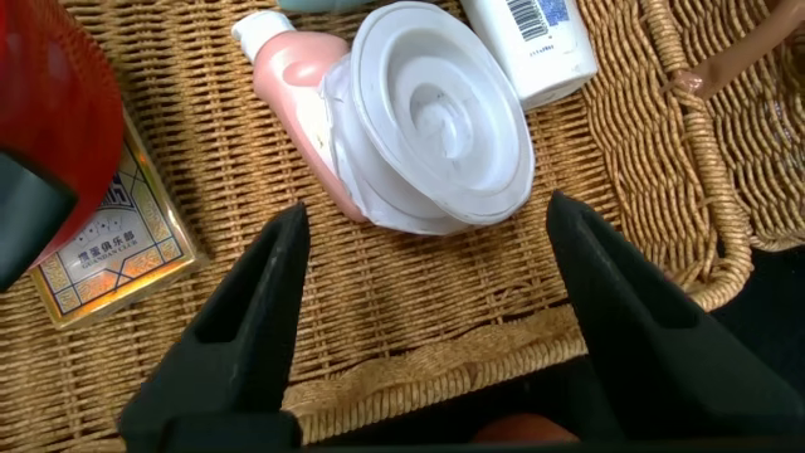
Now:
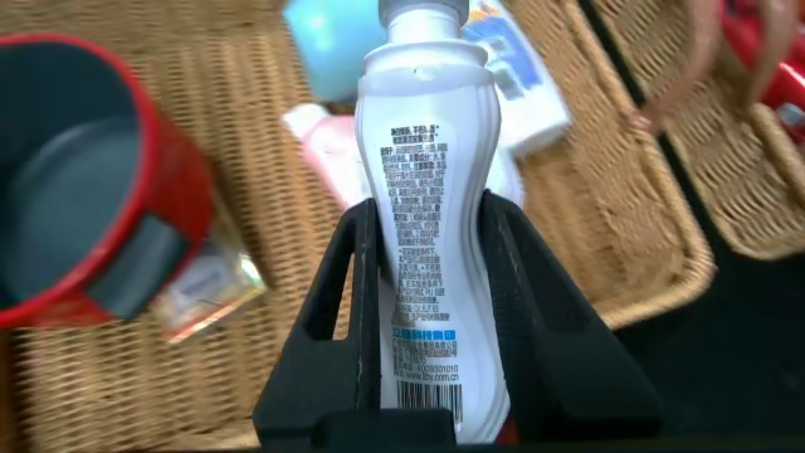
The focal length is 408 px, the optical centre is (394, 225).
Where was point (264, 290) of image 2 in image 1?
[196, 258]
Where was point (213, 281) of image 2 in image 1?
[123, 244]
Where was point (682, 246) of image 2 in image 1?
[716, 240]
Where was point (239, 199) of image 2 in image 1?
[166, 134]
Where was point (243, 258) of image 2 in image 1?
[167, 215]
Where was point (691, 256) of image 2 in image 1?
[727, 254]
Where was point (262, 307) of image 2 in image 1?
[193, 279]
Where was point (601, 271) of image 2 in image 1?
hidden
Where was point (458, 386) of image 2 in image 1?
out of view
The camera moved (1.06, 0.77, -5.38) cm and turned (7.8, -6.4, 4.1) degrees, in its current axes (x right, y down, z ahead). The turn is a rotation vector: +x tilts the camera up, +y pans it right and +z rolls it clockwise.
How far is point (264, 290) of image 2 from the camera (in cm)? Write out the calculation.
Match in image 1: (196, 258)
Lens distortion: small
With the camera's turn undone = (196, 258) rotated by (-7.8, 6.4, -4.1) degrees = (251, 324)
Disparity in y = 324 − 290 = 34 px
Pixels from centre = 324 − 225 = 99 px
Depth = (focal length × move down − pixels from centre × move ahead) / disparity = (408 × 0.77 − 99 × (-5.38)) / 34 = (314.16 − (-532.62)) / 34 = 846.78 / 34 = 24.9 cm
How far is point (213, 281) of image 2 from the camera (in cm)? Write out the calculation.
Match in image 1: (123, 244)
Lens distortion: small
With the camera's turn undone = (123, 244) rotated by (-7.8, 6.4, -4.1) degrees = (184, 314)
Disparity in y = 314 − 281 = 33 px
Pixels from centre = 314 − 225 = 89 px
Depth = (focal length × move down − pixels from centre × move ahead) / disparity = (408 × 0.77 − 89 × (-5.38)) / 33 = (314.16 − (-478.82)) / 33 = 792.98 / 33 = 24.0 cm
